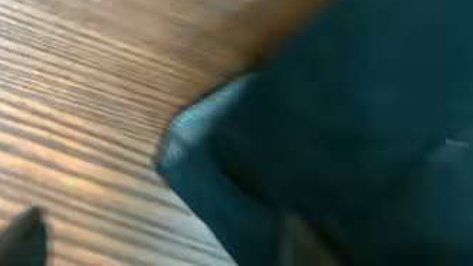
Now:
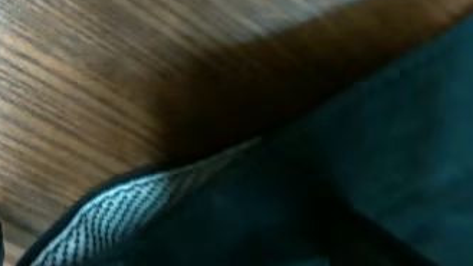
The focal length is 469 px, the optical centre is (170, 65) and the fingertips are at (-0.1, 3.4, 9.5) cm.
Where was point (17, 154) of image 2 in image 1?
[130, 107]
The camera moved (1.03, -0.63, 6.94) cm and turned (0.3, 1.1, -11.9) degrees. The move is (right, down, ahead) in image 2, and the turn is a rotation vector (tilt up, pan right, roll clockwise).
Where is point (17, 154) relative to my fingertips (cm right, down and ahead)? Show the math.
In image 1: (130, 107)
Lens distortion: small
Without the rotation = (130, 107) rotated by (-0.3, -1.1, 11.9) degrees = (113, 99)
Disparity in x = 113 - 17 = 96 px
Pixels from centre = 113 - 170 = -57 px
Depth = (focal length * move right - pixels from centre * move ahead) / disparity = (469 * 1.03 - (-57) * 6.94) / 96 = (483.07 - (-395.58)) / 96 = 878.65 / 96 = 9.2 cm
Right of the camera = (x - centre x) * depth / focal length = (17 - 170) * 9.2 / 469 = -3.0 cm
Down from the camera = (y - centre y) * depth / focal length = (154 - 65) * 9.2 / 469 = 1.7 cm
From the fingertips = (right, down, depth) - fingertips = (-3.0, 1.7, 9.2) - (-0.1, 3.4, 9.5) = (-2.9, -1.7, -0.3) cm
Between the fingers? maybe
